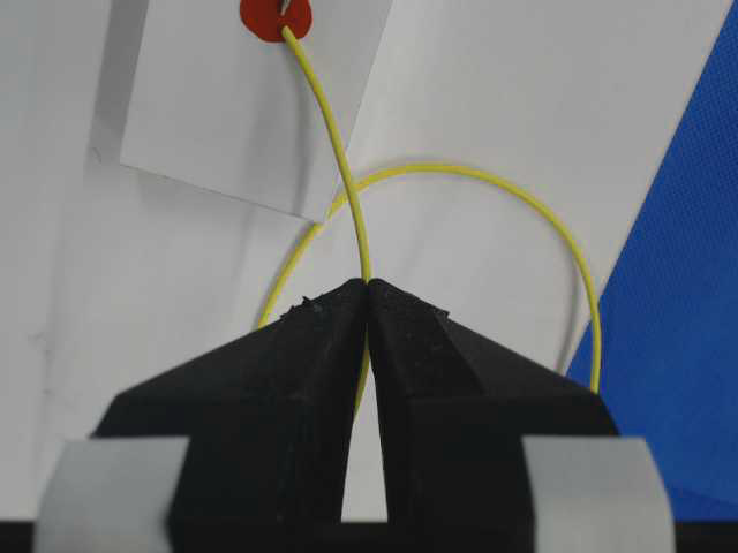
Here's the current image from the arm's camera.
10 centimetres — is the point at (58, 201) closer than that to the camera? No
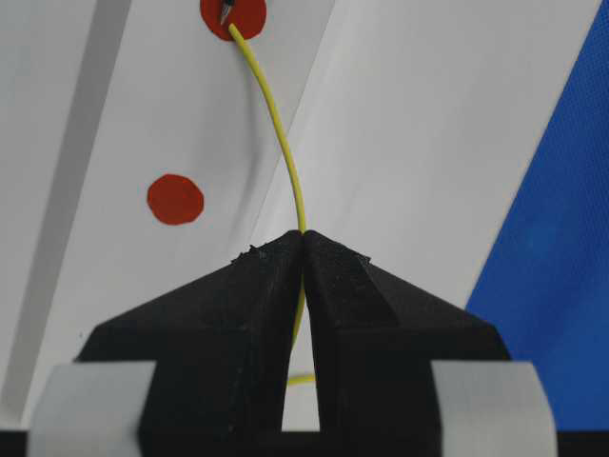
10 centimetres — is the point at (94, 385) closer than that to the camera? Yes
